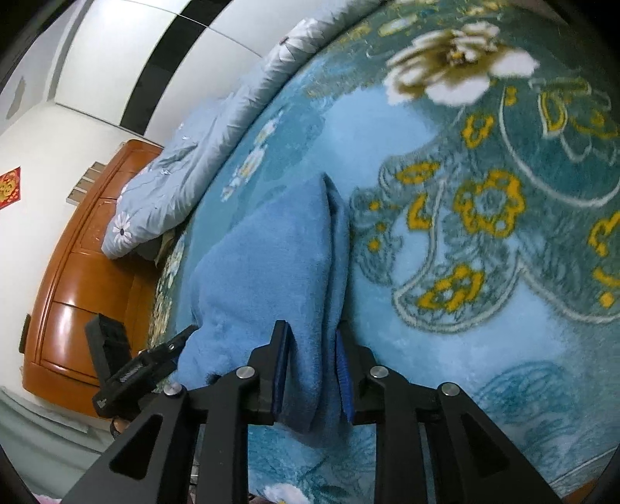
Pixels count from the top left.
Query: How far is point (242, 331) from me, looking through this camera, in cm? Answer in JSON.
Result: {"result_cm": 13}
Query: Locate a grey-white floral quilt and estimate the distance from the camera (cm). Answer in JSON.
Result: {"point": [194, 155], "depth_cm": 73}
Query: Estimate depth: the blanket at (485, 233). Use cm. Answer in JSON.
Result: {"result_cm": 9}
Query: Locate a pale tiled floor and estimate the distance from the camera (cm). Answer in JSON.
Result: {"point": null, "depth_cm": null}
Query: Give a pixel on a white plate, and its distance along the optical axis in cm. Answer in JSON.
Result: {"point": null, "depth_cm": null}
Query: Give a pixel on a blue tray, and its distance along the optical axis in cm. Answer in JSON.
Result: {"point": null, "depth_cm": null}
